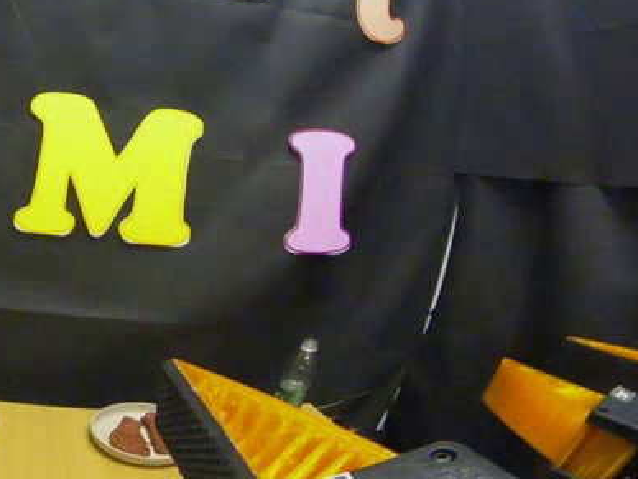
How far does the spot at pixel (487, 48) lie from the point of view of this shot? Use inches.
43.2 inches

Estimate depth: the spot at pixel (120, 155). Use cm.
88.9 centimeters

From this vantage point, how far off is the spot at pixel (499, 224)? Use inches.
43.6 inches

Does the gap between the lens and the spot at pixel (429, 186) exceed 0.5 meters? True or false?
true

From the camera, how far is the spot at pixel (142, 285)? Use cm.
95.3 centimeters

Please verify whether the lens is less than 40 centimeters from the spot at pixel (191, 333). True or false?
false

